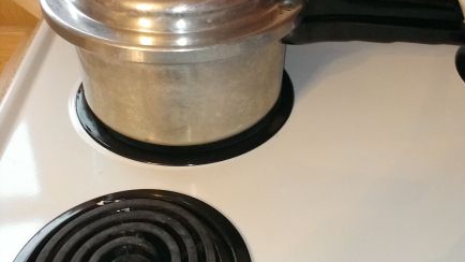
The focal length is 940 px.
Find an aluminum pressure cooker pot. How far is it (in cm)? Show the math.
Position in the image: (207, 20)
Opposite edges: (49, 24), (461, 17)
Span in the image = √((461 - 49)² + (24 - 17)²) = 412 px
Physical span ≈ 36.1 cm
Distance from the camera = focal length · physical span / span in the image = 940 · 36.1 / 412 = 82.4 cm
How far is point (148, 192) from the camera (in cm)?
82.3
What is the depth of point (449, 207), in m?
0.824
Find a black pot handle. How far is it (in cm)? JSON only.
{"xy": [369, 12], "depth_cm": 91.7}
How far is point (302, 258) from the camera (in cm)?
77.8
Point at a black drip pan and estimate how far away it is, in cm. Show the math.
Position in the image: (189, 151)
Opposite edges: (92, 139), (285, 121)
Span in the image = √((285 - 92)² + (139 - 121)²) = 194 px
Physical span ≈ 18.1 cm
Distance from the camera = focal length · physical span / span in the image = 940 · 18.1 / 194 = 87.7 cm
